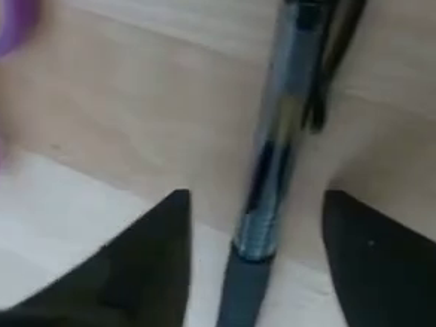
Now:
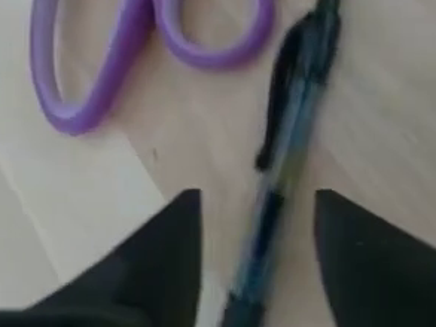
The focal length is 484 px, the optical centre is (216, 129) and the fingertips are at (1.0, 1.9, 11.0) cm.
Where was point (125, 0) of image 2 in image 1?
out of view
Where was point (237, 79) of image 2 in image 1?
[50, 31]
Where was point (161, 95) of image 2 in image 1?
[15, 94]
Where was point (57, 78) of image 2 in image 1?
out of view
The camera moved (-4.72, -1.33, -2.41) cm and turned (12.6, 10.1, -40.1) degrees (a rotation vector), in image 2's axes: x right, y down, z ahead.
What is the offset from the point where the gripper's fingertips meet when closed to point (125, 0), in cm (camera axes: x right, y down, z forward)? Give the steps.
Same point in image 1: out of view, so can't triangulate
Estimated depth ≈ 14.2 cm
Right of the camera = (x − centre x) × depth ÷ focal length = (125 − 216) × 14.2 ÷ 484 = -2.7 cm
Down from the camera = (y − centre y) × depth ÷ focal length = (0 − 129) × 14.2 ÷ 484 = -3.8 cm
Offset = (right, down, depth) − fingertips = (-2.7, -3.8, 14.2) − (1.0, 1.9, 11.0) = (-3.7, -5.7, 3.2) cm
Between the fingers? no
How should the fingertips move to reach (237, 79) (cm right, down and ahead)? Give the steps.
Same point in image 1: (50, 31)
Lens distortion: small
With the camera's turn undone = (50, 31) rotated by (-12.6, -10.1, 40.1) degrees = (36, 14)
Shift in x = 36 − 237 = -201 px
Pixels from centre = 36 − 216 = -180 px
Depth = (focal length × move right − pixels from centre × move ahead) ÷ shift = (484 × (-4.72) − (-180) × (-2.41)) ÷ (-201) = (-2284.48 − 433.8) ÷ (-201) = -2718.28 ÷ (-201) = 13.5 cm
Right of the camera = (x − centre x) × depth ÷ focal length = (237 − 216) × 13.5 ÷ 484 = 0.6 cm
Down from the camera = (y − centre y) × depth ÷ focal length = (79 − 129) × 13.5 ÷ 484 = -1.4 cm
Offset = (right, down, depth) − fingertips = (0.6, -1.4, 13.5) − (1.0, 1.9, 11.0) = (-0.4, -3.3, 2.5) cm
Between the fingers? no
